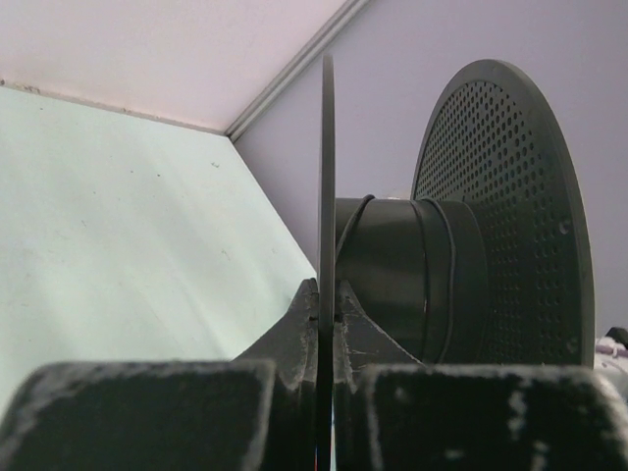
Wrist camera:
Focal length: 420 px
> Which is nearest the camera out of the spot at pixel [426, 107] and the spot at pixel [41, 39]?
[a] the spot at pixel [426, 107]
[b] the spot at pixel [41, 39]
[b]
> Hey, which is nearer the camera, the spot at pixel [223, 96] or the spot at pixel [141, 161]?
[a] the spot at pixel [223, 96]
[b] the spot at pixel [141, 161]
[b]
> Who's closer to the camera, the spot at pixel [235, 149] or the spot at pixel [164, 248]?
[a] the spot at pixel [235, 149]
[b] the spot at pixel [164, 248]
[b]
